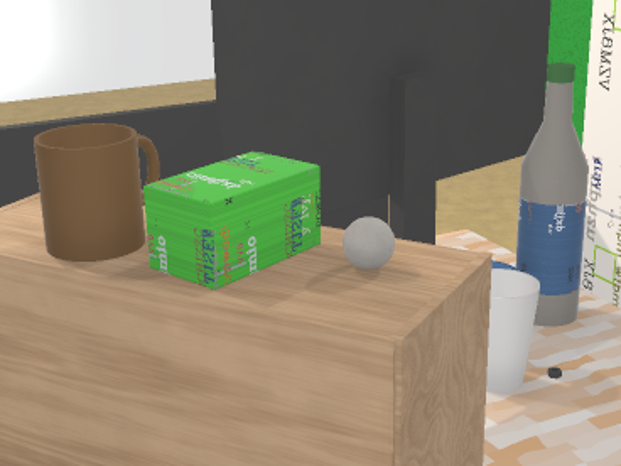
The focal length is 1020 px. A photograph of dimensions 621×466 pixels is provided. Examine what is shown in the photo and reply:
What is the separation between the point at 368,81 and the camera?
45.83 inches

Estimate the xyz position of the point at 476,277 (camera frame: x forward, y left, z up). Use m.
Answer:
(0.768, -0.126, -0.034)

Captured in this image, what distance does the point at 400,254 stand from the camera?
0.798 meters

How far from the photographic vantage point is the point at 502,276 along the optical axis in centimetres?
106.8

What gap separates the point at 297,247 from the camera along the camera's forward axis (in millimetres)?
799

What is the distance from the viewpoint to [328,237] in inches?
32.95

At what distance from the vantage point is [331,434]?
70.3 centimetres

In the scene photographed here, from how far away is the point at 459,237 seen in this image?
1477 mm

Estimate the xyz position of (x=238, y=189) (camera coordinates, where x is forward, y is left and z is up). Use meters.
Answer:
(0.742, 0.052, 0.031)

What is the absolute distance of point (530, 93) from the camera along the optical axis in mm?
1358

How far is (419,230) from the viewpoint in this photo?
1.245m

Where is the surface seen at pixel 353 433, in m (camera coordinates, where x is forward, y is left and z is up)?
(0.693, -0.029, -0.136)
